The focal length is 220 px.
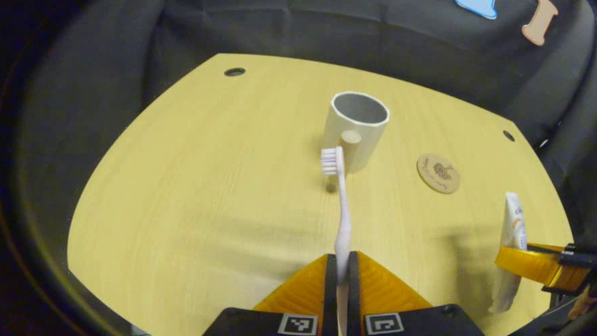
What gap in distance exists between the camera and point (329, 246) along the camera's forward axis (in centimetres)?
23.1

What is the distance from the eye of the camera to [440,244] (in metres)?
0.231

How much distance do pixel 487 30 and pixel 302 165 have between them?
0.739 meters

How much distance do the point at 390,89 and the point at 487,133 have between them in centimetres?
31.6

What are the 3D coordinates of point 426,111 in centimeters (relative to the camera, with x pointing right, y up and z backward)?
(31.5, 16.4, -45.1)

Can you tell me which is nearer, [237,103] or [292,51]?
[237,103]

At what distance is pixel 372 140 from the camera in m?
0.259

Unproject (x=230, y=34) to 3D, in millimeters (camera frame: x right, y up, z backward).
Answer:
(-257, 504, -574)

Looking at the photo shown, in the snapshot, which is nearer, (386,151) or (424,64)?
(386,151)

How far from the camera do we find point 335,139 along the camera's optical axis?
26.8 centimetres

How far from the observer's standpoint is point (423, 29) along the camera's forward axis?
0.426m

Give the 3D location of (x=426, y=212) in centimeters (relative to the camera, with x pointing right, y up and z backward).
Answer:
(18.5, -7.6, -27.0)

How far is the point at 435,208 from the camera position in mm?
272

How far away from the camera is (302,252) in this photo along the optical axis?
0.747 ft

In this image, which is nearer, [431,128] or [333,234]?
[333,234]

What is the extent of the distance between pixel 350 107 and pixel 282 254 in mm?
241

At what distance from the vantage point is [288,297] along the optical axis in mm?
85

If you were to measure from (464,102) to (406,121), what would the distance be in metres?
0.350

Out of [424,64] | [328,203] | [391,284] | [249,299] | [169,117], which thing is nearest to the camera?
[391,284]

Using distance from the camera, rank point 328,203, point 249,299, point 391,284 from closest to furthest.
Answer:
point 391,284 → point 249,299 → point 328,203

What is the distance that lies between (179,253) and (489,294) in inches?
16.90

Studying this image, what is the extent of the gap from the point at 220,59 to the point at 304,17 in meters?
0.295

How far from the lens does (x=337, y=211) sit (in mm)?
264
